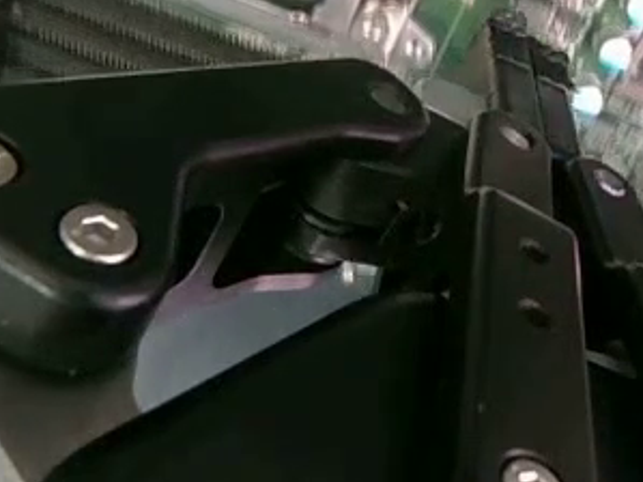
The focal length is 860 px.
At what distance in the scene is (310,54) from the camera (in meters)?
0.220

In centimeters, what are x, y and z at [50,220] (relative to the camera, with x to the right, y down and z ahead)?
(-2.2, -0.2, 7.4)

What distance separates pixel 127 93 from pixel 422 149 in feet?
0.133

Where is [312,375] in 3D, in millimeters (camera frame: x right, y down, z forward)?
(0, 11, 76)

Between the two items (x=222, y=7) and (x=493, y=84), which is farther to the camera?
(x=222, y=7)

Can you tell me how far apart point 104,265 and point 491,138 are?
0.057 meters

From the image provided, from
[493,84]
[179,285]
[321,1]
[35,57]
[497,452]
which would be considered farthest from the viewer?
[35,57]

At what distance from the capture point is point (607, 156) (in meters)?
0.224

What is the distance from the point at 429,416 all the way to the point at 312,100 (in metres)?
0.044

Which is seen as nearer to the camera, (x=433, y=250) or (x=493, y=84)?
(x=433, y=250)

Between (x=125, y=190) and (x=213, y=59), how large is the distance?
0.498 feet

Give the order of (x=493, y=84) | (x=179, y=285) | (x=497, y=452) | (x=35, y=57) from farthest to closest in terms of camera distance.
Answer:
(x=35, y=57), (x=493, y=84), (x=179, y=285), (x=497, y=452)

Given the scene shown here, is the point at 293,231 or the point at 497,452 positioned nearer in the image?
the point at 497,452

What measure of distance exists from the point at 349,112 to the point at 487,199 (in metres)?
0.021

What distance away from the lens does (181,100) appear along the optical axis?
94 millimetres

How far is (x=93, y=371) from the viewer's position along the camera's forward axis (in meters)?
0.076

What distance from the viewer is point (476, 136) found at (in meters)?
0.111

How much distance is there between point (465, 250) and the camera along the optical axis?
90mm

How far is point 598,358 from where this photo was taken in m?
0.093

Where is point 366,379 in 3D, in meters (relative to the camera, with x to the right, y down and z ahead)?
(0.004, 0.012, 0.077)

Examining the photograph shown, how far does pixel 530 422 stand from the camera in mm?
69

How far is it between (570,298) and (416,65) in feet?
0.462

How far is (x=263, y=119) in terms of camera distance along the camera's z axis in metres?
0.097
